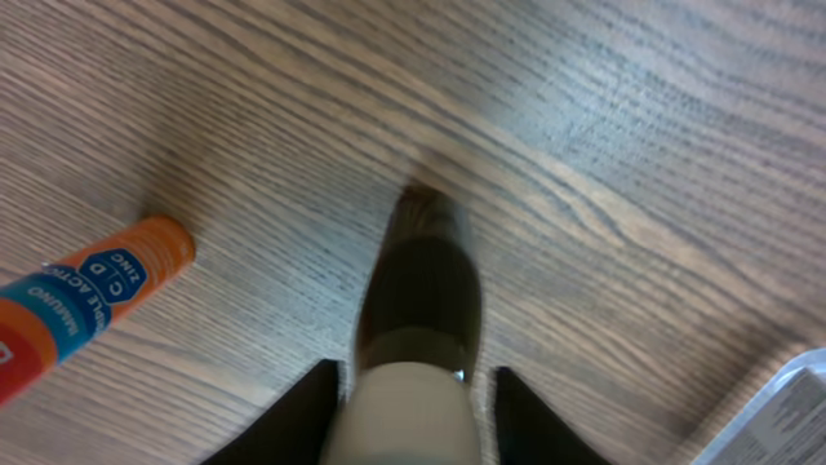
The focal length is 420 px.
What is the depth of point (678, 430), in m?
0.193
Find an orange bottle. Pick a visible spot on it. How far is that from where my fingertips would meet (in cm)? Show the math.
Where the fingertips would meet: pixel (411, 382), depth ≈ 9.5 cm
Orange bottle: pixel (67, 301), depth ≈ 12.6 cm
Ahead = object depth − fingertip depth = 12.6 − 9.5 = 3.1 cm
Right of the fingertips ≈ -10.5 cm
Down from the fingertips ≈ -1.3 cm
Straight-line distance = √(ahead² + right² + down²) = √(3.1² + (-10.5)² + (-1.3)²) = 11.0 cm
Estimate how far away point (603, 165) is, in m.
0.154
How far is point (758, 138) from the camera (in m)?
0.146
